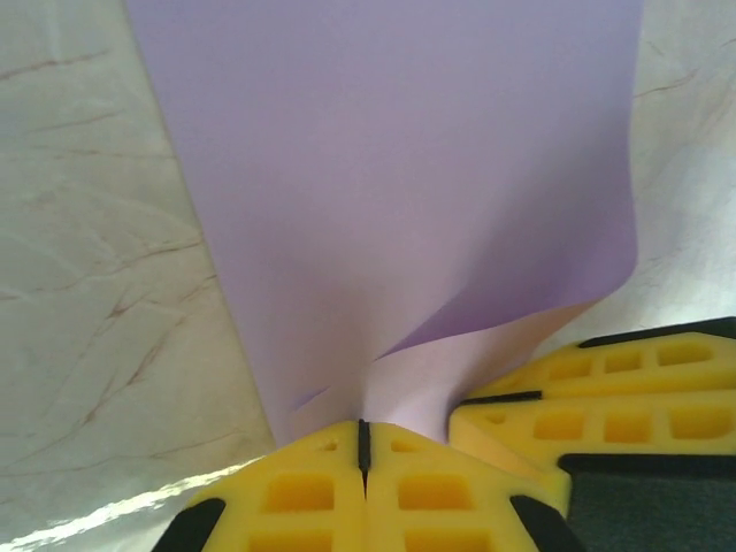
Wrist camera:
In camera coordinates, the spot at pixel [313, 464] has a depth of 73 millimetres.
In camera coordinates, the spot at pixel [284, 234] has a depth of 74 millimetres.
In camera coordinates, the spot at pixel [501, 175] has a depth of 93 millimetres.
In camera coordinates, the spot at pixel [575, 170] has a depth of 103 millimetres.
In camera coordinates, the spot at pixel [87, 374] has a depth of 67 millimetres.
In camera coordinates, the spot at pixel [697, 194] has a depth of 134 millimetres.
